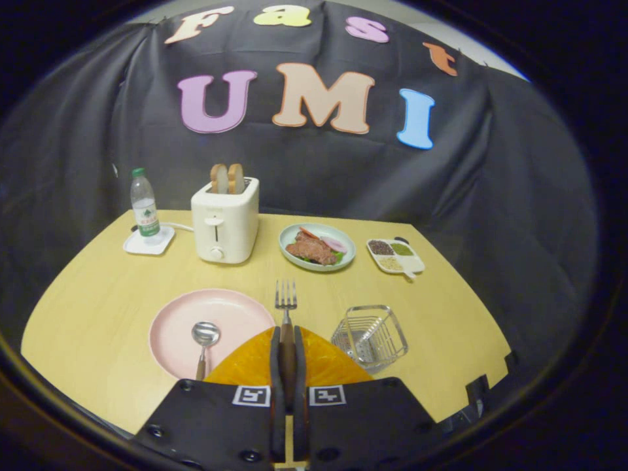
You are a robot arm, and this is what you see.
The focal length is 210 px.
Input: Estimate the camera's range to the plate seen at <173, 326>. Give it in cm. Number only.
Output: 26.5
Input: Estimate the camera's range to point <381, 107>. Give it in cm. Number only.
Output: 64.7
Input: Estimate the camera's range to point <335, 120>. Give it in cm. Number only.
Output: 66.7
